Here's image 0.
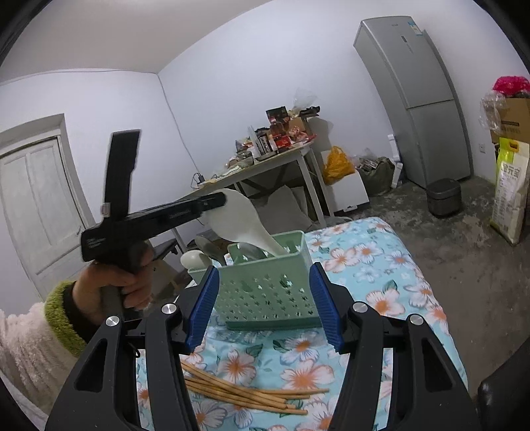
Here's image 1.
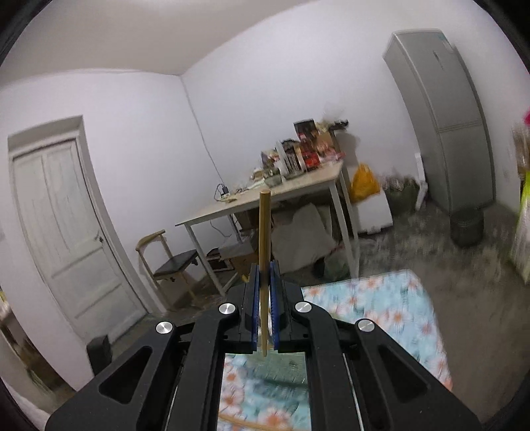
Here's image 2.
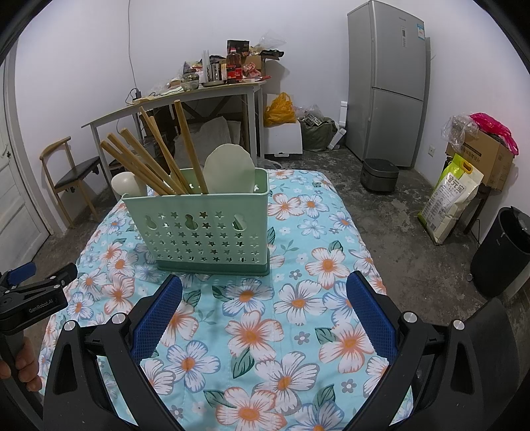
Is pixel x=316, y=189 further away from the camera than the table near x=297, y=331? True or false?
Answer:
True.
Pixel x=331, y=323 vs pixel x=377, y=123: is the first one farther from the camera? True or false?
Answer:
False.
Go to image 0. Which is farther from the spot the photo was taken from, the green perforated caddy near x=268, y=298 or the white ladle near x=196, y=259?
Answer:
The white ladle is the more distant one.
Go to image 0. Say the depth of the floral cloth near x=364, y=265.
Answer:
Roughly 333 millimetres.
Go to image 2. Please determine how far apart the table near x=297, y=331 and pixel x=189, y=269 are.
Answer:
It comes to 182 millimetres.
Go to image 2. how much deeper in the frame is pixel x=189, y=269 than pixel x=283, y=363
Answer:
Pixel x=189, y=269 is 106 millimetres farther back.
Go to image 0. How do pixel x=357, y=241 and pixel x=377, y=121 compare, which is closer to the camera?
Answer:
Pixel x=357, y=241, I think.
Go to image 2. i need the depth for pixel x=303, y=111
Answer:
Estimated at 1790 millimetres.
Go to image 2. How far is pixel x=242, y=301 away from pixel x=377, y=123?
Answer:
Roughly 1824 millimetres in a straight line.
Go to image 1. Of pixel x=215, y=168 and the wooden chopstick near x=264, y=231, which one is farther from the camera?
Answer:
Pixel x=215, y=168 is farther.
